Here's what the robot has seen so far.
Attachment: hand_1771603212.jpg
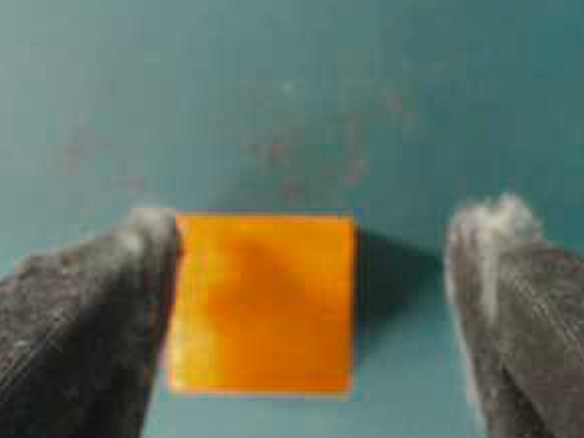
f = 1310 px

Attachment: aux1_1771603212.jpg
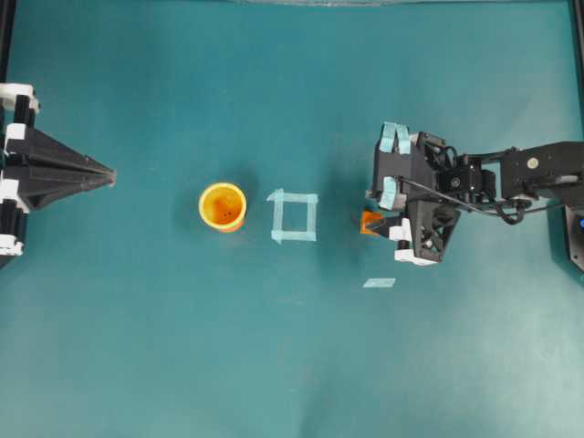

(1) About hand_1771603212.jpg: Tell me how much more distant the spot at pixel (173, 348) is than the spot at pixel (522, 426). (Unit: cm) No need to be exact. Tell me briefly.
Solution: The gap is 4cm.
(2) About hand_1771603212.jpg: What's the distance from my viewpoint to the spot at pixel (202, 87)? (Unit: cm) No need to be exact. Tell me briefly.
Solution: Maybe 21cm.
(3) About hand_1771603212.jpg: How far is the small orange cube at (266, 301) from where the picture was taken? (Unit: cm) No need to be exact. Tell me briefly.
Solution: Maybe 18cm.
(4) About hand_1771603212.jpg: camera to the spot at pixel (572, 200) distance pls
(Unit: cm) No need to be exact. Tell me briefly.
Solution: The camera is 20cm from the spot at pixel (572, 200).
